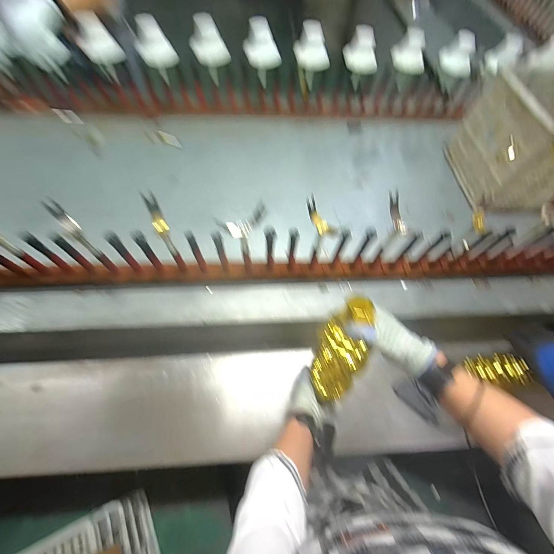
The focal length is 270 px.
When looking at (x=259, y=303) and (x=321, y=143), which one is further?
(x=321, y=143)

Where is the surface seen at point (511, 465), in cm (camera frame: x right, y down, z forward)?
(28.9, 23.2, 33.7)

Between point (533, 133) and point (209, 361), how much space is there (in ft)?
3.182

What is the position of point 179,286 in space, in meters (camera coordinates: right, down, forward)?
(-0.234, 0.022, 0.658)

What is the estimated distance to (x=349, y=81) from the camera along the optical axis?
3.024ft

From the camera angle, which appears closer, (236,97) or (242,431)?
(242,431)

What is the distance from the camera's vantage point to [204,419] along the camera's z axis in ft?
2.271

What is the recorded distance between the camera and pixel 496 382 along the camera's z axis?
672 millimetres

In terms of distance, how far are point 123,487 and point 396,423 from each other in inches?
43.44

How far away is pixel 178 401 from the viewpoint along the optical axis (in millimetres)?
701

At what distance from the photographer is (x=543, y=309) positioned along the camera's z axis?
677mm

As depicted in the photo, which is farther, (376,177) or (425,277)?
(376,177)

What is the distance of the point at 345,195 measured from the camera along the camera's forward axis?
0.834m

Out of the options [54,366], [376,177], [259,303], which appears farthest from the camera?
[376,177]

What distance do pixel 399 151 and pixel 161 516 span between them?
166.6 cm

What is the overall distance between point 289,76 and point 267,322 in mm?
801

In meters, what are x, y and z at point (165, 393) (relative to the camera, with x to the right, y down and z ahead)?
(-0.289, 0.301, 0.708)

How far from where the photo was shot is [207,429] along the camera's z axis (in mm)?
682

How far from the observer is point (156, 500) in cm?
112.6

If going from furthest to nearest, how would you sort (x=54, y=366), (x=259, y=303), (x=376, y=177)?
(x=376, y=177) → (x=54, y=366) → (x=259, y=303)

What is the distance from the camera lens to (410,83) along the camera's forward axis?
90.0 cm

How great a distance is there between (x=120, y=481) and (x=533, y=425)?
1371 millimetres

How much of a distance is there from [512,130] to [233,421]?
1.006m
